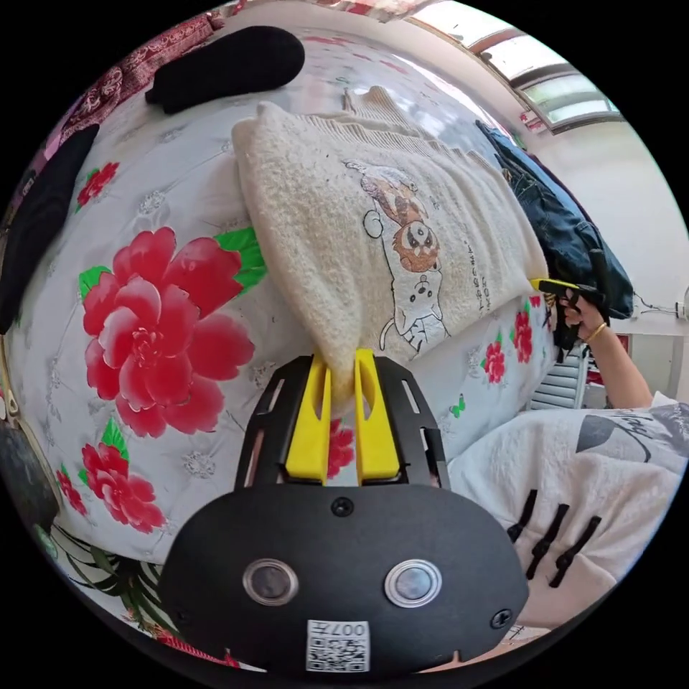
Tell me the distance from the viewpoint to the point at 264,453. Answer in inches.
2.5 in or so.
what is distance of the point at 220,412 to the camera
Answer in inches.
It's roughly 6.1 in from the lens.
how far away is the point at 428,393 from the camera in this shot
Answer in inches.
Around 9.5 in.
the depth at the point at 207,321, in inches?
I'd estimate 5.8 in.
Given the point at 494,422 and the point at 251,362, return the one farther from the camera.
I'd go with the point at 494,422.
